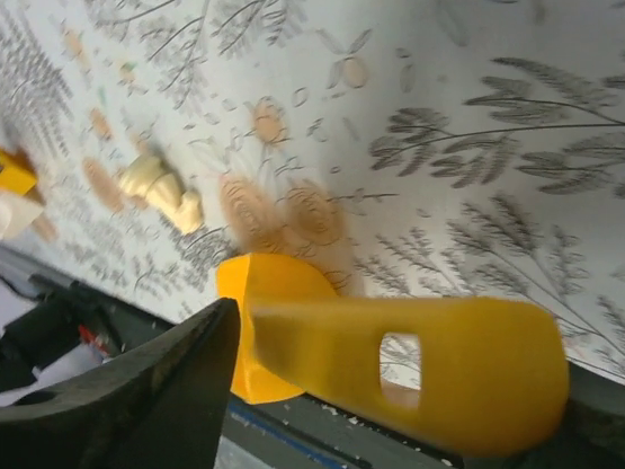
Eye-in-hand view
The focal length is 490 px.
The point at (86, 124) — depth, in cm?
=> Roughly 29.0 centimetres
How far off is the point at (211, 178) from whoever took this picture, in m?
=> Roughly 0.230 metres
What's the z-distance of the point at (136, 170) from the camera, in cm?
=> Roughly 24.2 centimetres
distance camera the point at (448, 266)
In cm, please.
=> Roughly 16.0 centimetres
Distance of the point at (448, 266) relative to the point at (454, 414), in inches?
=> Roughly 3.9 inches
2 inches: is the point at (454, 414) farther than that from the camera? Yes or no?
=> Yes
